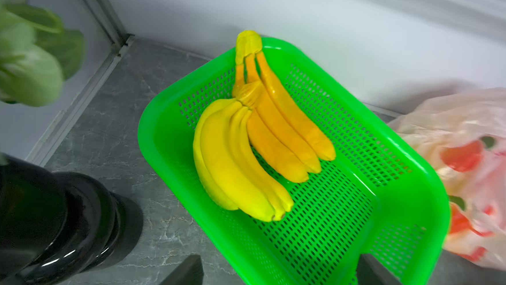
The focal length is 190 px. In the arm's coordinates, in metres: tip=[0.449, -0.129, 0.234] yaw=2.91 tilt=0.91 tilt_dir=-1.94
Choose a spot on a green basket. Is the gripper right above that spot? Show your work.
Green basket: at (372, 206)
Where the gripper would land: (255, 258)
Error right in the image: about 0.205 m
Error up in the image: about 0.073 m
Image right, in the arm's axes = (cos(yaw), sin(yaw)) = (cos(2.91), sin(2.91)) = (-0.973, 0.230)
Image up, in the arm's axes = (-sin(yaw), cos(yaw)) = (-0.230, -0.973)
Move = error right * image right + error up * image up = 0.205 * (-0.973, 0.230) + 0.073 * (-0.230, -0.973) = (-0.216, -0.024) m
Target = tip + move = (0.449, -0.129) + (-0.216, -0.024) = (0.233, -0.153) m
Length of the move = sqrt((-0.216)^2 + (-0.024)^2) = 0.217 m
Lined up (within 0.02 m)? 0.217 >= 0.02, so no
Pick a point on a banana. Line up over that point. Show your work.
Banana: at (243, 192)
Where the gripper would land: (255, 258)
Error right in the image: about -0.017 m
Error up in the image: about 0.063 m
Image right, in the arm's axes = (cos(yaw), sin(yaw)) = (cos(2.91), sin(2.91)) = (-0.973, 0.230)
Image up, in the arm's axes = (-sin(yaw), cos(yaw)) = (-0.230, -0.973)
Move = error right * image right + error up * image up = -0.017 * (-0.973, 0.230) + 0.063 * (-0.230, -0.973) = (0.002, -0.065) m
Target = tip + move = (0.449, -0.129) + (0.002, -0.065) = (0.451, -0.194) m
Length of the move = sqrt(0.002^2 + (-0.065)^2) = 0.065 m
Lined up before moving (within 0.02 m)? 0.065 >= 0.02, so no
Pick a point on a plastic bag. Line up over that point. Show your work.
Plastic bag: at (479, 134)
Where the gripper would land: (255, 258)
Error right in the image: about 0.287 m
Error up in the image: about 0.138 m
Image right, in the arm's axes = (cos(yaw), sin(yaw)) = (cos(2.91), sin(2.91)) = (-0.973, 0.230)
Image up, in the arm's axes = (-sin(yaw), cos(yaw)) = (-0.230, -0.973)
Move = error right * image right + error up * image up = 0.287 * (-0.973, 0.230) + 0.138 * (-0.230, -0.973) = (-0.311, -0.068) m
Target = tip + move = (0.449, -0.129) + (-0.311, -0.068) = (0.138, -0.197) m
Length of the move = sqrt((-0.311)^2 + (-0.068)^2) = 0.318 m
Lined up before moving (within 0.02 m)? 0.318 >= 0.02, so no
